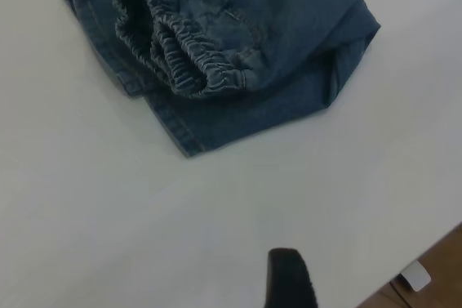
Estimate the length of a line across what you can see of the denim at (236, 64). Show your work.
Real size ~ 28.0 cm
Edges: (103, 64), (357, 64)
Size in the image = 357 - 103 = 254 px
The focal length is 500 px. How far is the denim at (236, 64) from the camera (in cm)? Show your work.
Depth = focal length * real size / size in the image = 500 * 28.0 / 254 = 55.1 cm
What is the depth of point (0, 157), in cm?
50.3
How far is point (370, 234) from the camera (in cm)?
48.0
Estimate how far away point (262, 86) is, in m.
0.507
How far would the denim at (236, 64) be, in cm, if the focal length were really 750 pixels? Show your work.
Depth = focal length * real size / size in the image = 750 * 28.0 / 254 = 82.7 cm
